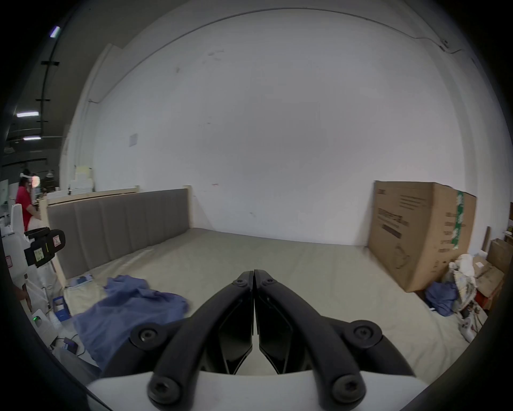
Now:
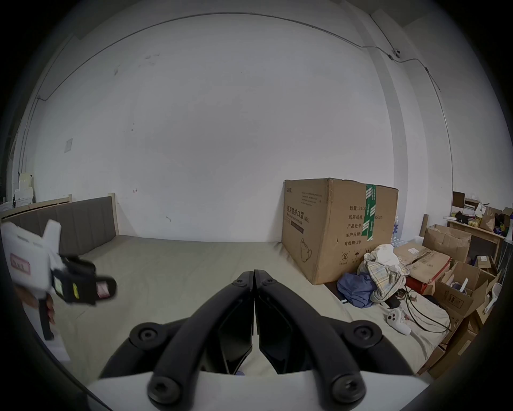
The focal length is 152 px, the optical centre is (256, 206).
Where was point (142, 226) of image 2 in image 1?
[221, 221]
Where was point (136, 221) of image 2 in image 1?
[215, 215]
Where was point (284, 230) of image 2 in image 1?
[372, 234]
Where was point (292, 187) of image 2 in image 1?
[387, 189]
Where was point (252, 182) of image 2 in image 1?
[344, 181]
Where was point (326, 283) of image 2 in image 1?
[416, 291]
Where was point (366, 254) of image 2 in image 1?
[451, 263]
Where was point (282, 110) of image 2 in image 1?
[367, 107]
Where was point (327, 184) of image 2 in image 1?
[432, 188]
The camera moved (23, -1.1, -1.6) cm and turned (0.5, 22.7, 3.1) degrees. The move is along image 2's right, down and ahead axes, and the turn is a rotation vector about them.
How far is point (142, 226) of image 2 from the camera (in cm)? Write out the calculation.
Same point in image 1: (221, 221)
Lens distortion: too large to triangulate
Depth by eye ≈ 107.2 cm
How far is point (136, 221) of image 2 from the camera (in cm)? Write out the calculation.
Same point in image 1: (215, 215)
Lens distortion: too large to triangulate
Depth by eye ≈ 105.8 cm
